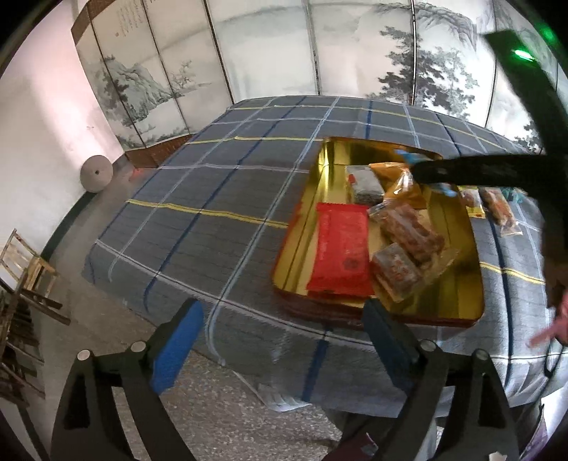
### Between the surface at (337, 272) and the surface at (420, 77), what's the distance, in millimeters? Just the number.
1108

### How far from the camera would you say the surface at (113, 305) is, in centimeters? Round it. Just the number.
92

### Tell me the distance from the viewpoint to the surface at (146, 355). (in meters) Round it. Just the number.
0.06

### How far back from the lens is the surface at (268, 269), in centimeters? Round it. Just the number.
22

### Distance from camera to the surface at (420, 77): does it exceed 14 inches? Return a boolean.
true

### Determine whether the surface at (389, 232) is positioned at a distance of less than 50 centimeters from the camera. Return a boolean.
true

